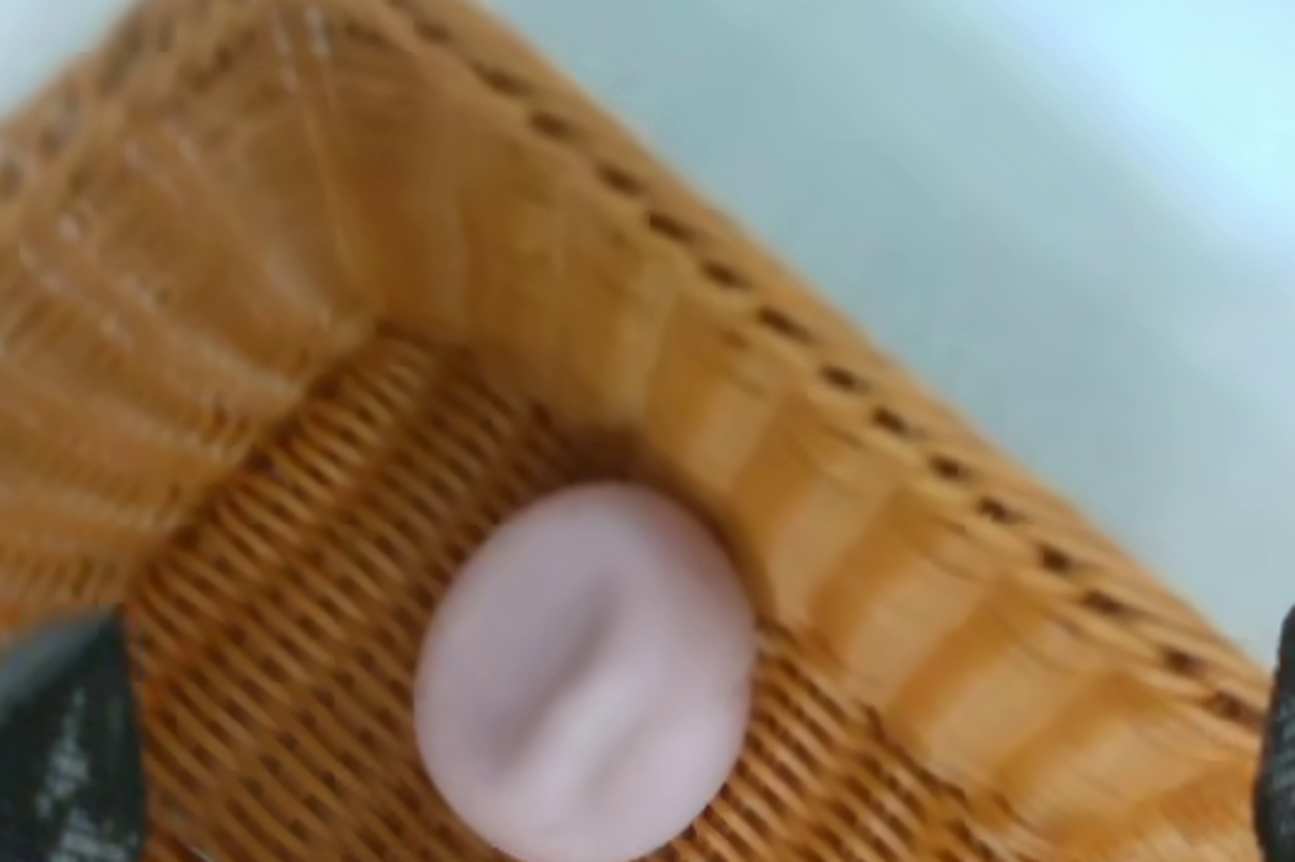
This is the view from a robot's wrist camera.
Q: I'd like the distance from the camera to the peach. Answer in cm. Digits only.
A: 27.4
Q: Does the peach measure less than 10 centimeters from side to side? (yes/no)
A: Yes.
